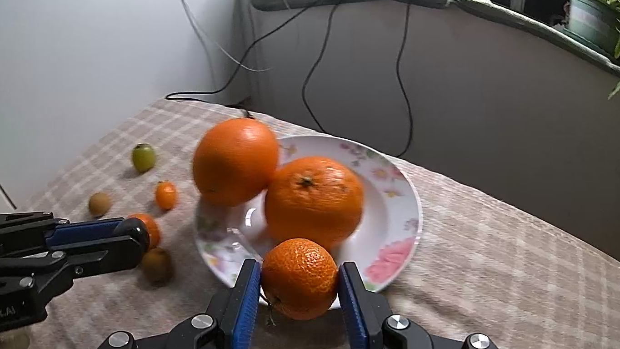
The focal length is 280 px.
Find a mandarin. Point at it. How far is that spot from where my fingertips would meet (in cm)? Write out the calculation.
Where the fingertips would meet: pixel (298, 275), depth ≈ 12.9 cm
Mandarin: pixel (299, 278), depth ≈ 11.4 cm
Ahead = object depth − fingertip depth = 11.4 − 12.9 = -1.5 cm
Right of the fingertips ≈ 0.0 cm
Down from the fingertips ≈ -0.3 cm
Total distance = √(ahead² + right² + down²) = √((-1.5)² + 0.0² + (-0.3)²) = 1.5 cm
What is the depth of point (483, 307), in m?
0.174
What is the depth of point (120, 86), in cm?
40.7
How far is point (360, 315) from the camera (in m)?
0.085
